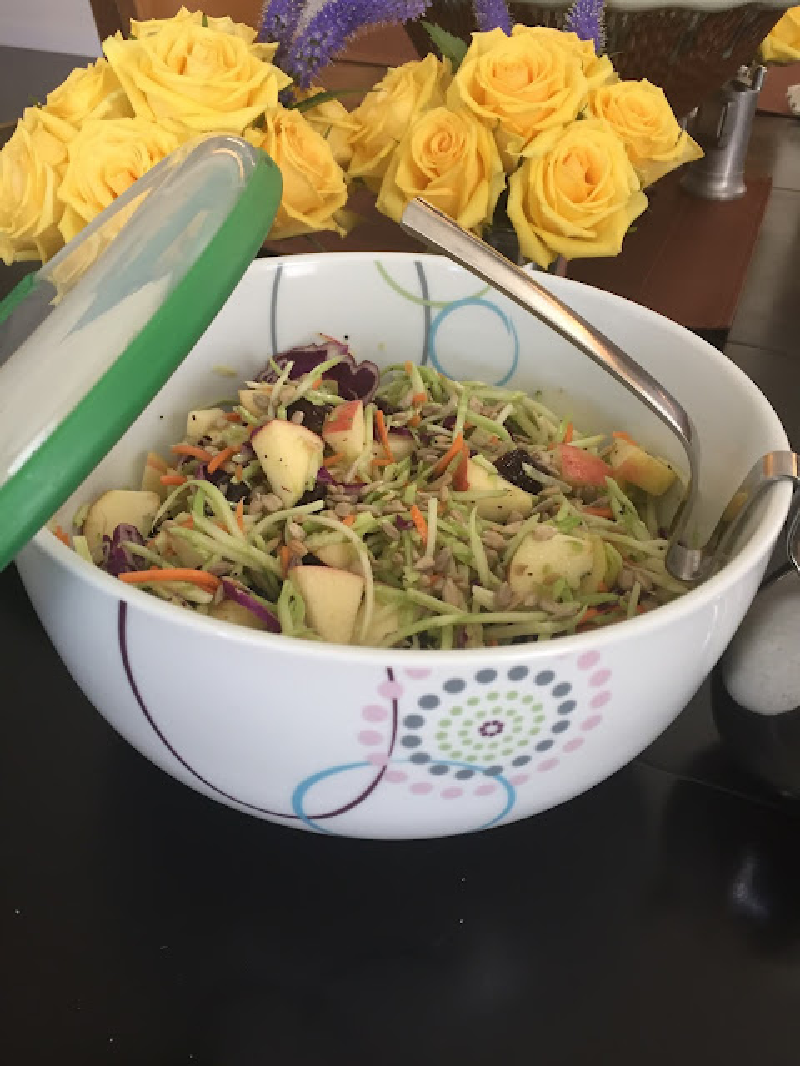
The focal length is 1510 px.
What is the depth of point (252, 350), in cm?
61.6
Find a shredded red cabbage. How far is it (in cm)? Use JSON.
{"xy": [339, 373], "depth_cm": 60.8}
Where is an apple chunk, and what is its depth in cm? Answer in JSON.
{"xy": [287, 457], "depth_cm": 54.8}
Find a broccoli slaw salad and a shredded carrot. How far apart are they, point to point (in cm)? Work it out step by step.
Broccoli slaw salad: at (390, 513), depth ≈ 53.8 cm
Shredded carrot: at (174, 577), depth ≈ 49.8 cm
Difference across the image ≈ 7.4 cm
Depth difference = 53.8 - 49.8 = 4.0 cm
Straight-line distance = sqrt(difference across the image^2 + depth difference^2) = sqrt(7.4^2 + 4.0^2) = 8.4 cm
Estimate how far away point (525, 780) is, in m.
0.450
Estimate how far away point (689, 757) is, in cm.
52.9
